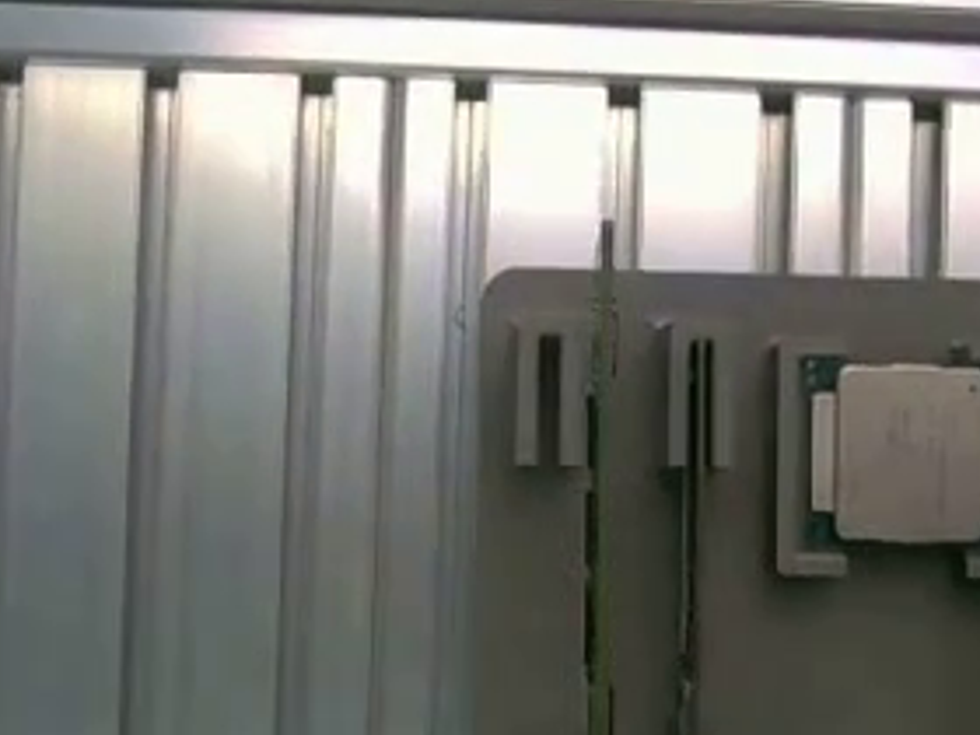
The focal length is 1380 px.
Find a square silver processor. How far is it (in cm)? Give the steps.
Pixel: (918, 481)
Opposite edges: (918, 365), (918, 544)
Apparent size = 544 - 365 = 179 px
True size: about 4.3 cm
Depth = focal length * true size / apparent size = 1380 * 4.3 / 179 = 33.2 cm
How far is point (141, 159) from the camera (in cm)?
35.4
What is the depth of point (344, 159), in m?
0.356
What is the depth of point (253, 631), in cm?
35.0
